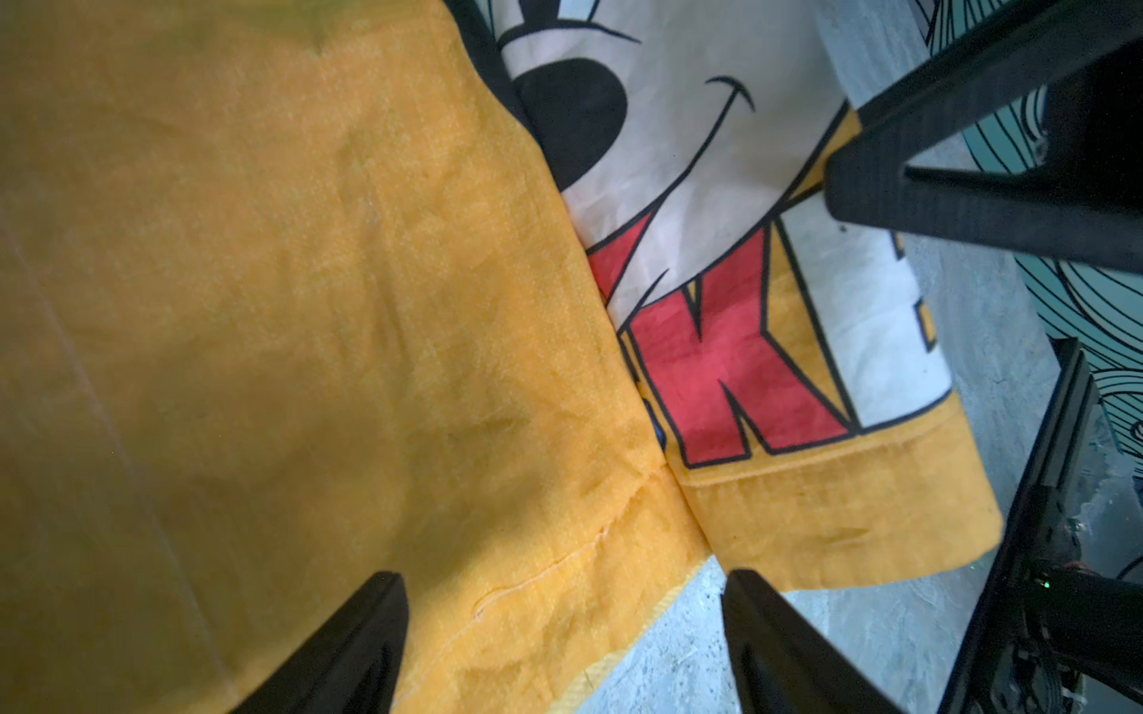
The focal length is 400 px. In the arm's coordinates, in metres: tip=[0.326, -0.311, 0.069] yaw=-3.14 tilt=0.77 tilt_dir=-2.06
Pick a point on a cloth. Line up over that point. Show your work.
Cloth: at (688, 115)
Going straight down, the gripper lands at: (510, 540)
Error right in the picture ≈ 0.043 m
Error up in the picture ≈ 0.132 m
Picture right, in the arm's axes = (cos(yaw), sin(yaw)) = (cos(-3.14), sin(-3.14)) = (-1.000, -0.002)
Picture up, in the arm's axes = (-sin(yaw), cos(yaw)) = (0.002, -1.000)
Move = error right × picture right + error up × picture up = 0.043 × (-1.000, -0.002) + 0.132 × (0.002, -1.000) = (-0.043, -0.132) m
New position = tip + move = (0.326, -0.311) + (-0.043, -0.132) = (0.283, -0.443) m
Length of the move = √((-0.043)² + (-0.132)²) = 0.139 m
Already lined up (within 0.02 m)? 0.139 ≥ 0.02, so no
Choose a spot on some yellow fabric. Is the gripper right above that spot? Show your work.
Yellow fabric: at (315, 380)
Going straight down, the gripper lands at: (510, 540)
Error right in the picture ≈ -0.063 m
Error up in the picture ≈ 0.049 m
Picture right, in the arm's axes = (cos(yaw), sin(yaw)) = (cos(-3.14), sin(-3.14)) = (-1.000, -0.002)
Picture up, in the arm's axes = (-sin(yaw), cos(yaw)) = (0.002, -1.000)
Move = error right × picture right + error up × picture up = -0.063 × (-1.000, -0.002) + 0.049 × (0.002, -1.000) = (0.063, -0.049) m
New position = tip + move = (0.326, -0.311) + (0.063, -0.049) = (0.389, -0.360) m
Length of the move = √(0.063² + (-0.049)²) = 0.080 m
Lined up (within 0.02 m)? 0.080 ≥ 0.02, so no
